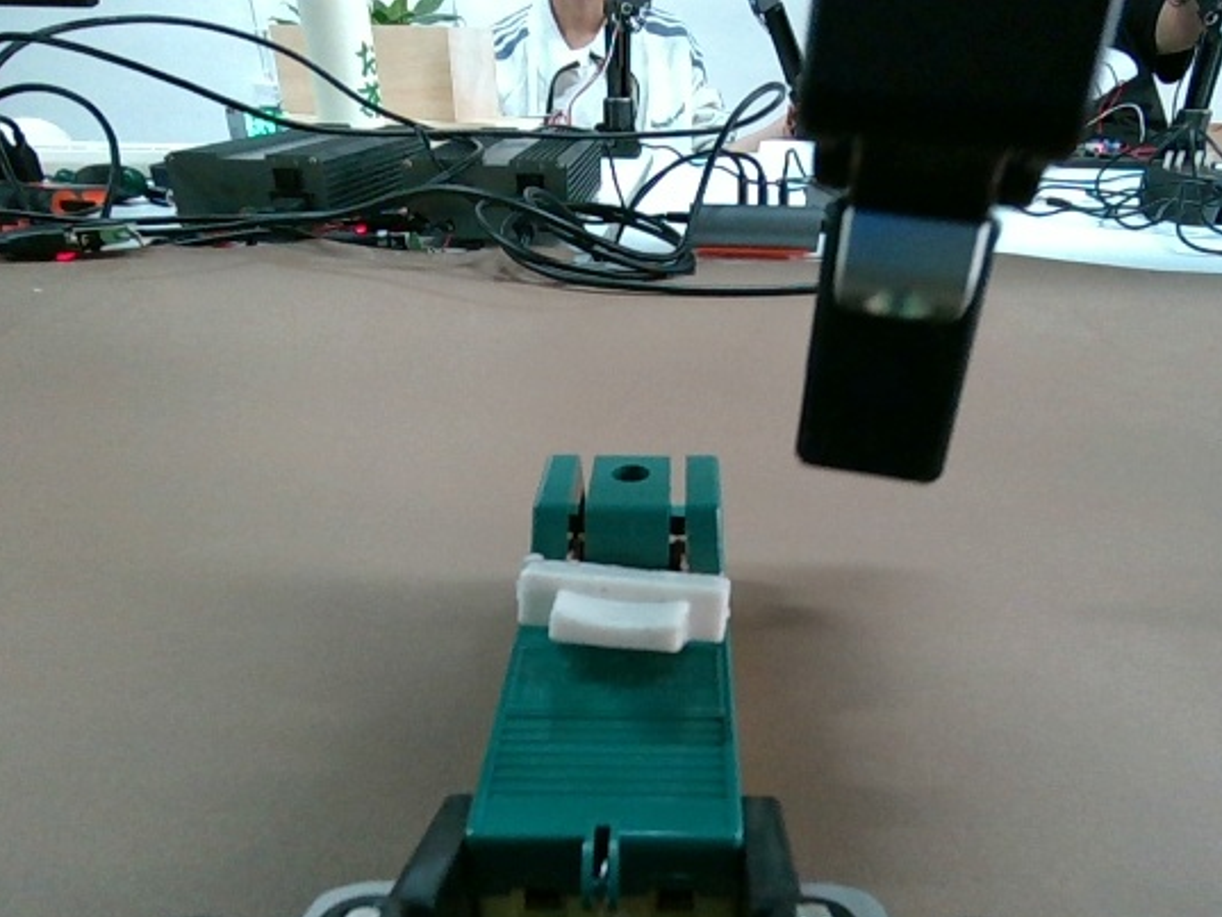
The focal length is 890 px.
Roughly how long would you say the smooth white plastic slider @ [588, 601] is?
3.7 cm
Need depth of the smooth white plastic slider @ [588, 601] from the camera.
15.5 cm
